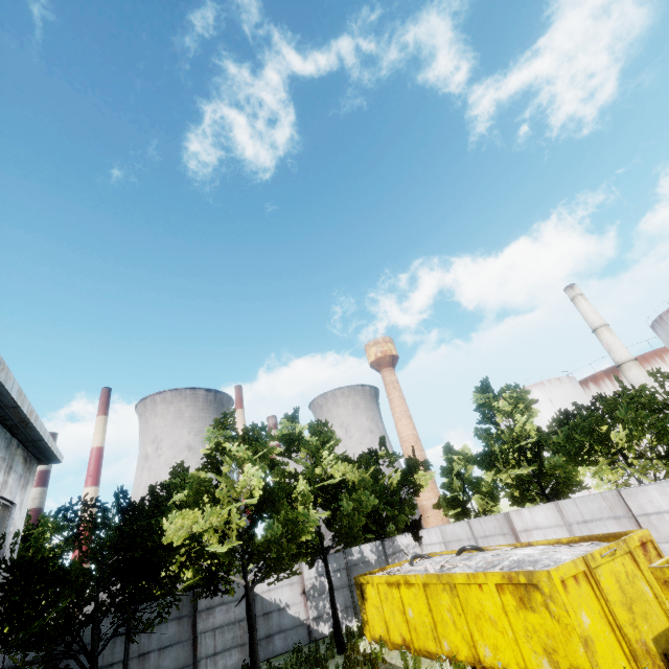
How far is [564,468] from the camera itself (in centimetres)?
1858

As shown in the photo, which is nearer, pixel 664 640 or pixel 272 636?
pixel 664 640

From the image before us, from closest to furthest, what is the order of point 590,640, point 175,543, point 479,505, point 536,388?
point 590,640 < point 175,543 < point 479,505 < point 536,388

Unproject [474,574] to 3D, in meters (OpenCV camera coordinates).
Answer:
(4.37, 7.52, 10.48)

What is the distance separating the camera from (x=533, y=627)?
8.80 metres

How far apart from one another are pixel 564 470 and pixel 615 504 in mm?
5410

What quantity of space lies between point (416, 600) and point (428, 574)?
61.4 inches

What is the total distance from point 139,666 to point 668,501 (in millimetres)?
22900

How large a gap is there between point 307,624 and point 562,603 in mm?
15624

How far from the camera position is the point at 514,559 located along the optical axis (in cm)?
1099

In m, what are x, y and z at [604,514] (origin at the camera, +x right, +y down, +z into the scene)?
(11.04, 7.37, 13.66)

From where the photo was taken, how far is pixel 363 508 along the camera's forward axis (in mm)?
18500

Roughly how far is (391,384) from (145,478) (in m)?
58.6

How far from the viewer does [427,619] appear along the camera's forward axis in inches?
486

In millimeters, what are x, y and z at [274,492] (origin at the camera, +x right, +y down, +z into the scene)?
(-2691, 7090, 14977)

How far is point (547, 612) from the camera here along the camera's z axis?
27.9ft

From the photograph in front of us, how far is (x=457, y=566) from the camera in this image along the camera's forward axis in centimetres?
1269

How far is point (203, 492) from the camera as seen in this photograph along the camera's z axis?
14.5 metres

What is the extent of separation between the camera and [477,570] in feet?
37.4

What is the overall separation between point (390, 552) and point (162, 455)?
70.1 m

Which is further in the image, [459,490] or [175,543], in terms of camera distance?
[459,490]

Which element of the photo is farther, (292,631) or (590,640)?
(292,631)

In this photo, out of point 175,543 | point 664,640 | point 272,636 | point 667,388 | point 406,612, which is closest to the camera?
point 664,640
